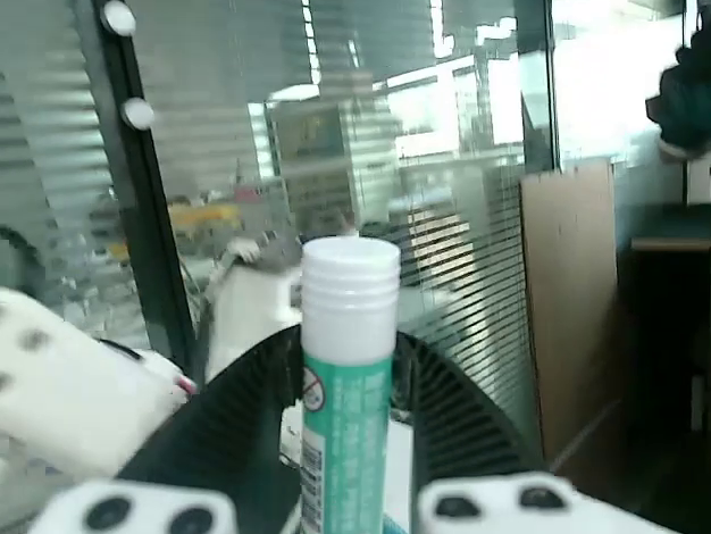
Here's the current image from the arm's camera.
Q1. pixel (x=474, y=213) further than 0.57 meters from cam
Write 1 for yes and 0 for no.
A1. 1

Q2. what is distance of pixel (x=540, y=200) to the camera
A2. Looking through the camera, pixel (x=540, y=200) is about 1.16 meters away.

Q3. What's the z-distance of pixel (x=651, y=217) from the camera?
A3. The depth at pixel (x=651, y=217) is 1.58 meters.

